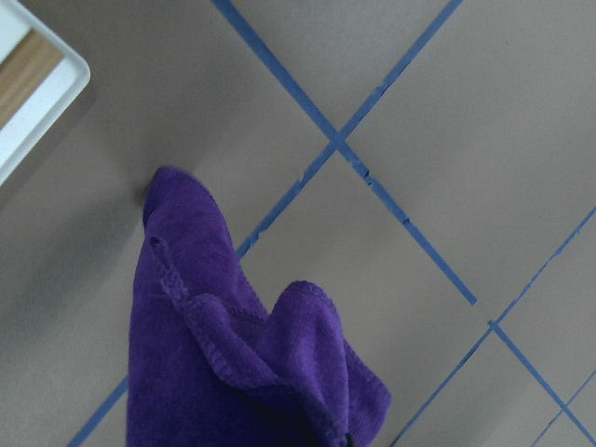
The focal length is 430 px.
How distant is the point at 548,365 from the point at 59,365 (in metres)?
0.715

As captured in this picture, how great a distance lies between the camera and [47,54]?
0.264 m

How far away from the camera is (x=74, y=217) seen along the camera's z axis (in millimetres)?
297

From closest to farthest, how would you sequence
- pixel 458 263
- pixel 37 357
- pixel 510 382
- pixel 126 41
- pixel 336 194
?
pixel 126 41, pixel 37 357, pixel 336 194, pixel 458 263, pixel 510 382

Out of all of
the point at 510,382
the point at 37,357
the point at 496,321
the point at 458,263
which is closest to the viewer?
the point at 37,357

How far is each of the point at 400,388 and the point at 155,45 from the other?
46.3cm

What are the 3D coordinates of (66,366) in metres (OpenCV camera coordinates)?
(-0.173, 0.105, 0.323)

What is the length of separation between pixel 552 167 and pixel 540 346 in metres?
0.291

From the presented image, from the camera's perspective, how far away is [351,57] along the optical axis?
37.0cm

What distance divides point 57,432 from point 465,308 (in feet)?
1.511

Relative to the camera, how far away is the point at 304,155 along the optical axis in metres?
0.375

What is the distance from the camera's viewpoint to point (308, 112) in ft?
1.196

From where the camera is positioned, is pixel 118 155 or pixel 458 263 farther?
pixel 458 263

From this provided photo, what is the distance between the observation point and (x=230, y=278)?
0.752ft

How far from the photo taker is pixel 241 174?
35.0 centimetres

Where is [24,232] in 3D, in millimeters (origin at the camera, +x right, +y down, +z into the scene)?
(-180, 4, 285)

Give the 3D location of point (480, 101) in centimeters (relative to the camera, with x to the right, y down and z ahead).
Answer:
(19.5, -13.3, 46.3)

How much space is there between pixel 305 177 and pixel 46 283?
21.6cm

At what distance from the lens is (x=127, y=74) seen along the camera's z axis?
0.288 meters

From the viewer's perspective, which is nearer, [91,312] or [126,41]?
[126,41]

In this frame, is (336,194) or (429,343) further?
(429,343)

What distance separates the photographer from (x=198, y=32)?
0.995 feet

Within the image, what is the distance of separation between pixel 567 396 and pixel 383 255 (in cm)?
59.7
